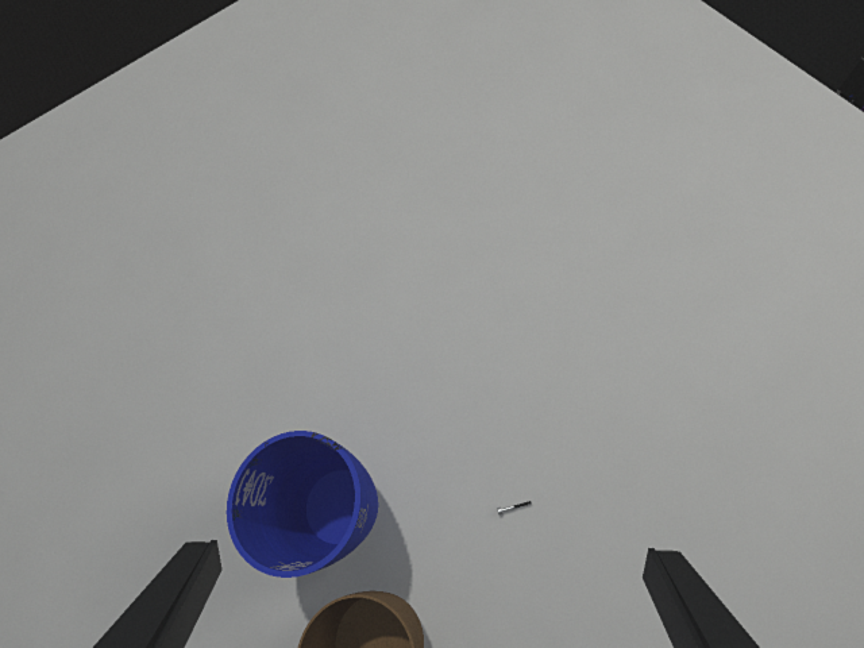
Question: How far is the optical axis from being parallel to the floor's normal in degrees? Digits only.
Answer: 23

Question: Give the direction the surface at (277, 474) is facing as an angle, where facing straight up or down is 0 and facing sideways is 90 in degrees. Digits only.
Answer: 84

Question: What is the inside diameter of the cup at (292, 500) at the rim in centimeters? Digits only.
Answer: 7.8

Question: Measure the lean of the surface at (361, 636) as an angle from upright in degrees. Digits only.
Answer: 90

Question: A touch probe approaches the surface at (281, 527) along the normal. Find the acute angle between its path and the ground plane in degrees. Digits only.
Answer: 9

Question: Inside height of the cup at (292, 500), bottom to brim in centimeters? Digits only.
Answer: 9.7

